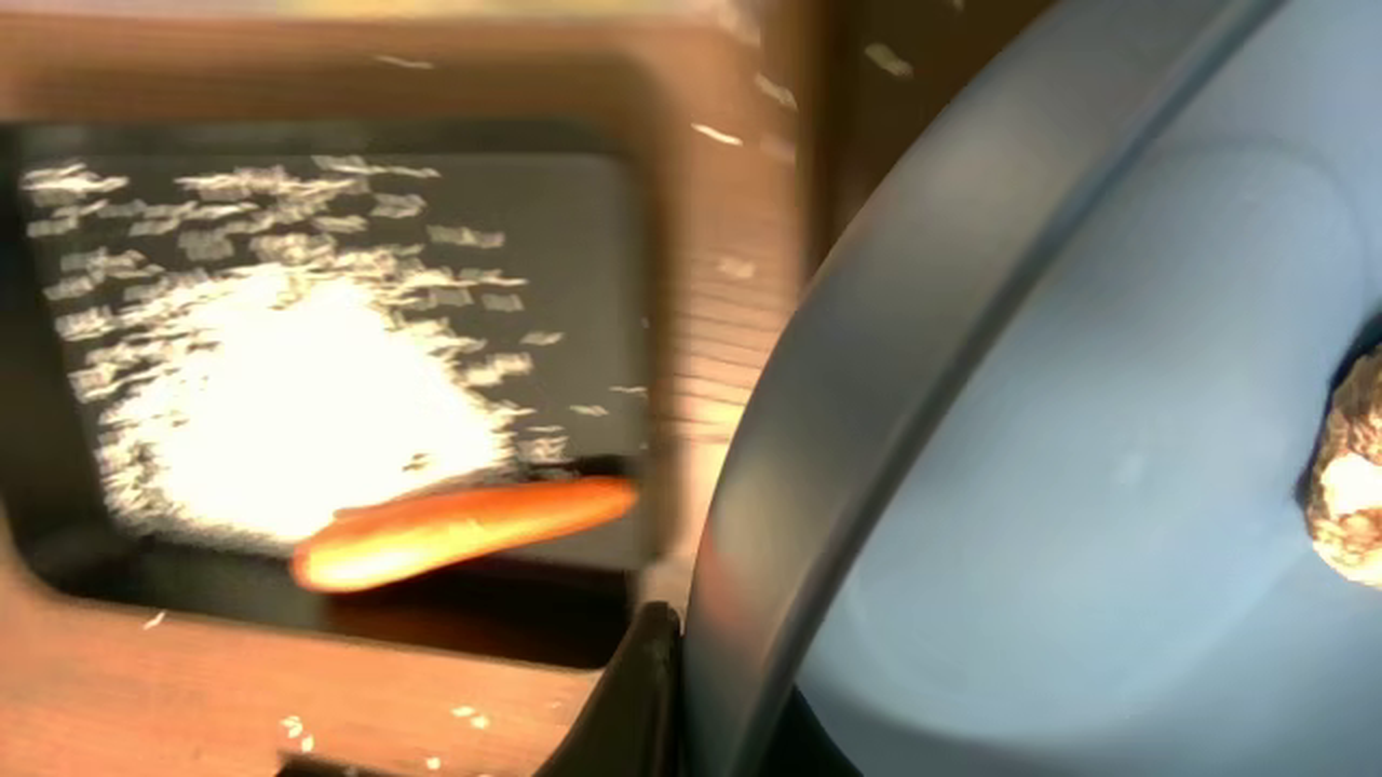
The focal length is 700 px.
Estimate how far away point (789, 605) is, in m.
0.060
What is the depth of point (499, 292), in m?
0.258
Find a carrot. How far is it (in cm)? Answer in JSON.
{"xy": [400, 538], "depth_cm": 26.6}
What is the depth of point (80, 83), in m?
0.270
